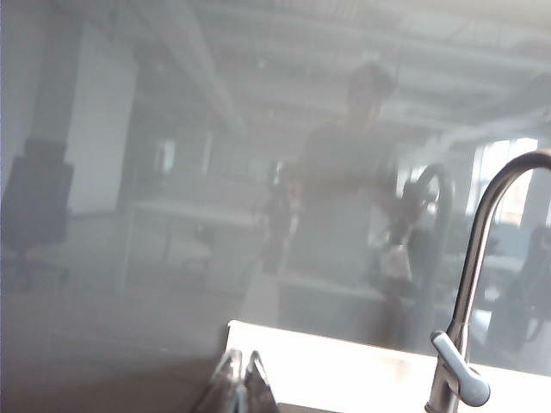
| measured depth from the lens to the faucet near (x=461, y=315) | 567mm |
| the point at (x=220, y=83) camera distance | 626mm |
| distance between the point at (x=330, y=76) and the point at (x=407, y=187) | 220mm |
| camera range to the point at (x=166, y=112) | 626mm |
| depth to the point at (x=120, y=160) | 629mm |
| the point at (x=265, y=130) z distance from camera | 631mm |
